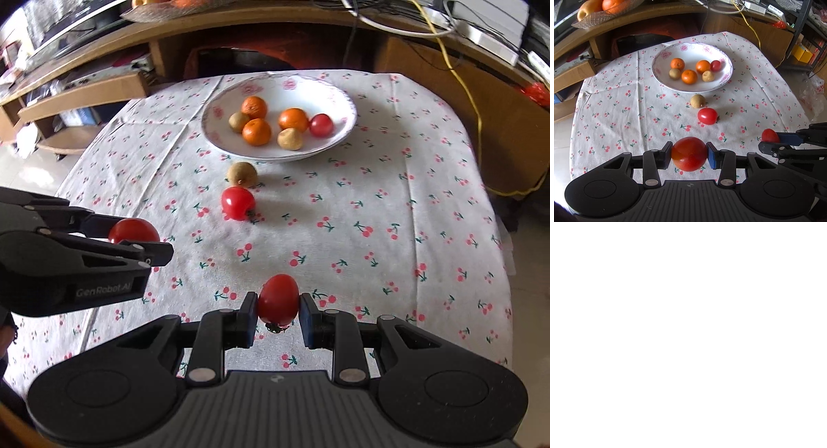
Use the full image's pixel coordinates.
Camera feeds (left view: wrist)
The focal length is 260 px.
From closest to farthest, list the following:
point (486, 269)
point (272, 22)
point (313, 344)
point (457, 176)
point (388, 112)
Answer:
point (313, 344)
point (486, 269)
point (457, 176)
point (388, 112)
point (272, 22)

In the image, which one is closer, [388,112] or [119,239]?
[119,239]

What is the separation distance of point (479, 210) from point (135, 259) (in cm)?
33.1

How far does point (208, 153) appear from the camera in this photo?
0.957 ft

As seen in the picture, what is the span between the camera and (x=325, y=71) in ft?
1.12

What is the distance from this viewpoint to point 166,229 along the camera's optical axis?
24.3 centimetres

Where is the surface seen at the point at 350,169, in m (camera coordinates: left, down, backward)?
(-0.081, -0.077, -0.265)

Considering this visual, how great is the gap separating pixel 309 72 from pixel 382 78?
0.12 meters

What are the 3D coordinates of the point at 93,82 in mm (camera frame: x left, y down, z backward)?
(400, -342, -370)

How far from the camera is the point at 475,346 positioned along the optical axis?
162 mm

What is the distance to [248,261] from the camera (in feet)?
0.73

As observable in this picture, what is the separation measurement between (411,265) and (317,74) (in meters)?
0.32

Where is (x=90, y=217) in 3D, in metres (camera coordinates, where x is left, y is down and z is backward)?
(0.140, -0.017, -0.156)

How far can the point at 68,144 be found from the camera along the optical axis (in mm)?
588

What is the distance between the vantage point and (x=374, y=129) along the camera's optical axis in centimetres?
29.4

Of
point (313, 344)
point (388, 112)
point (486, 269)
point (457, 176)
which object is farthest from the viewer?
point (388, 112)

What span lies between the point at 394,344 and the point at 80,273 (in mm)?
119

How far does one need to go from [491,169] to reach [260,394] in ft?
1.85

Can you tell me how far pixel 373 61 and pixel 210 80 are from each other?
1.103ft

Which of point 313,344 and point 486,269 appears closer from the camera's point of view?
point 313,344

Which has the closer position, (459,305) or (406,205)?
(459,305)

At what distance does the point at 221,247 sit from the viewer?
230 mm

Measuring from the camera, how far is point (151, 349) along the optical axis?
0.06 metres
